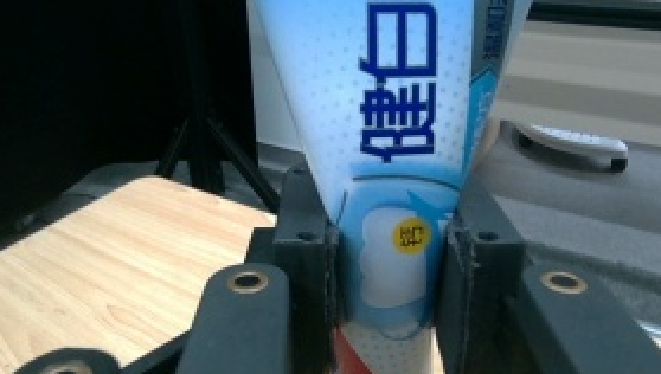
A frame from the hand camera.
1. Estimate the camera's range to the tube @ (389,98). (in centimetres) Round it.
Close to 7 cm.
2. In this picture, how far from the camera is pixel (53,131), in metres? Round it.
It's about 1.43 m away.
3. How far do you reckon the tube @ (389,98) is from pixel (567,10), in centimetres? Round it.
About 100 cm.
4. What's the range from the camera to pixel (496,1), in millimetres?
71 mm or so.
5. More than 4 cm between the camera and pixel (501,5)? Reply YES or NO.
YES
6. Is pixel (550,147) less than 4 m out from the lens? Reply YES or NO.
YES
